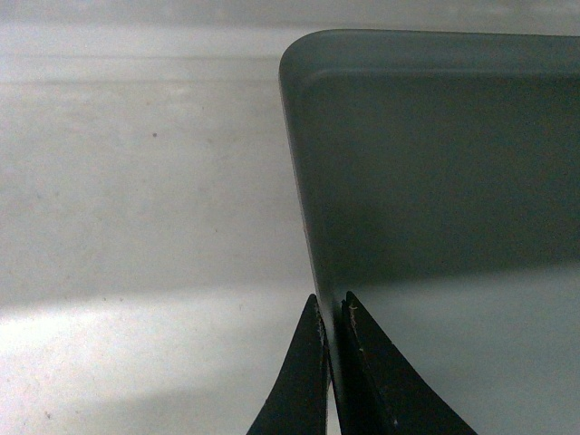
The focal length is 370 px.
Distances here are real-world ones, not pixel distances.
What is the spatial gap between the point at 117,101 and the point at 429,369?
313mm

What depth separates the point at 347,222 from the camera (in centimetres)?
12.2

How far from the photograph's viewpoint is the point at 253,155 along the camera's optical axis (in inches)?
10.94

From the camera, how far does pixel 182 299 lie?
0.664 ft

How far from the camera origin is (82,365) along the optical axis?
17.4 centimetres

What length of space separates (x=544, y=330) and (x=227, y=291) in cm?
15.2

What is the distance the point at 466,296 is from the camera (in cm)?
10.9

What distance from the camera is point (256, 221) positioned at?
24.2cm

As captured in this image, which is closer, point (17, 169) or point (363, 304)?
point (363, 304)

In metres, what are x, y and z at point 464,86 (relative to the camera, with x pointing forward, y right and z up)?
(0.176, 0.082, 0.067)

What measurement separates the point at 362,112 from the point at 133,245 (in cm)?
15.8

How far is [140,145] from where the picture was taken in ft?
0.93

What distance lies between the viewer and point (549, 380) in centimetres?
10.2

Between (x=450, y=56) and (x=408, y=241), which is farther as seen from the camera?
(x=450, y=56)

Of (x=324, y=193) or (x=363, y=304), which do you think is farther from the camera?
(x=324, y=193)

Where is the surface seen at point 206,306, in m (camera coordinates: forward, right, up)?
(0.200, -0.049, -0.046)

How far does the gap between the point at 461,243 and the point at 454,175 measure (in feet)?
0.10
